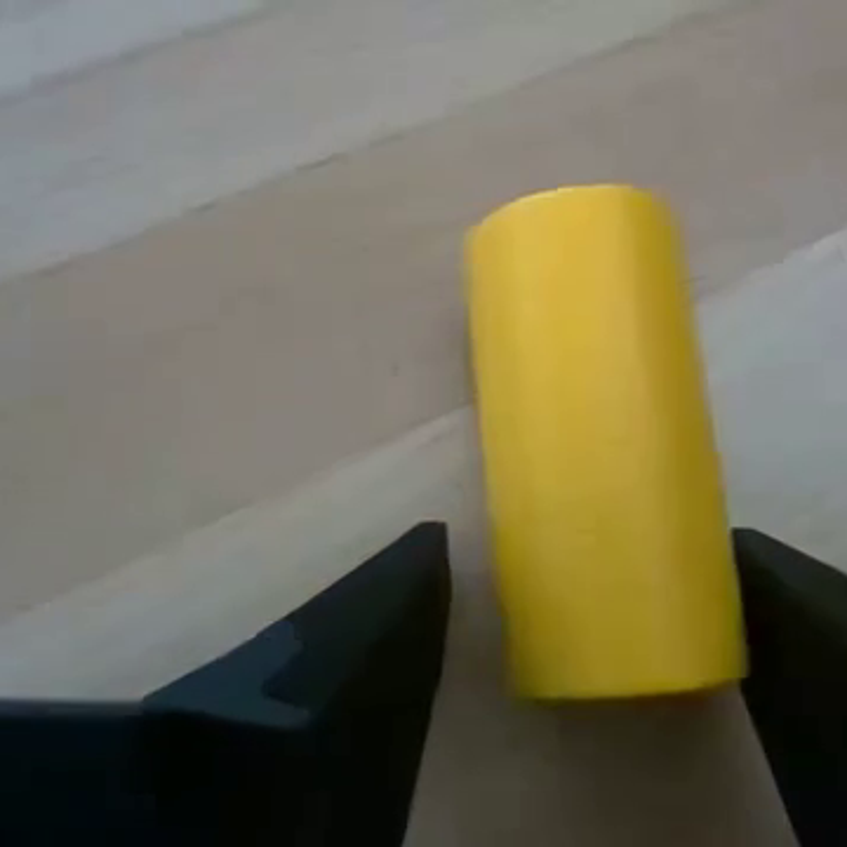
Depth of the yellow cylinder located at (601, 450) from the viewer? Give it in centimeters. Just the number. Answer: 8.1
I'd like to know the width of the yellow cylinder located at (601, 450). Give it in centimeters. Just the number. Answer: 2.6
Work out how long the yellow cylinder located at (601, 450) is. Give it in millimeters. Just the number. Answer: 57
